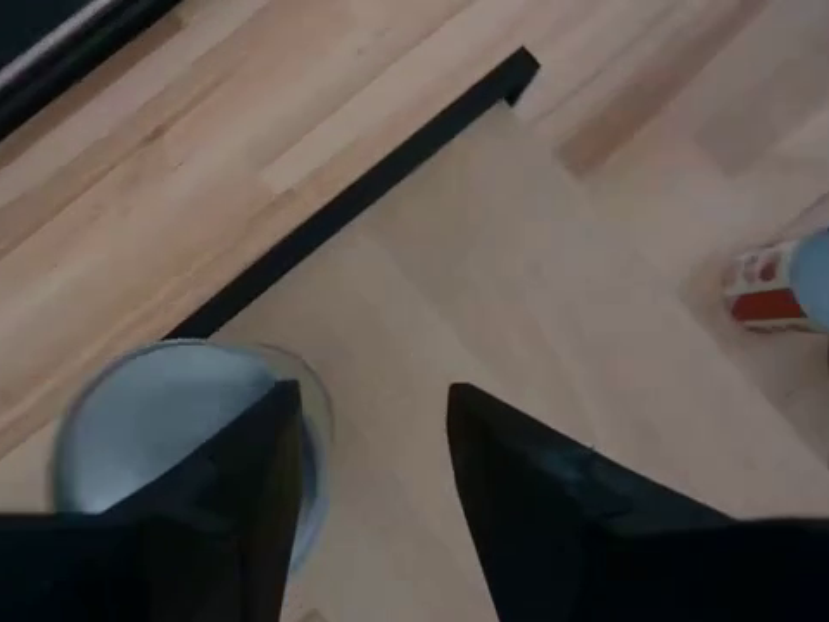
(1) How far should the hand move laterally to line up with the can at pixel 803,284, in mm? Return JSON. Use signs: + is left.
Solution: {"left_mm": -263}
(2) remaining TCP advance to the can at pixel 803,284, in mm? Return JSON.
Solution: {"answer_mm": 213}
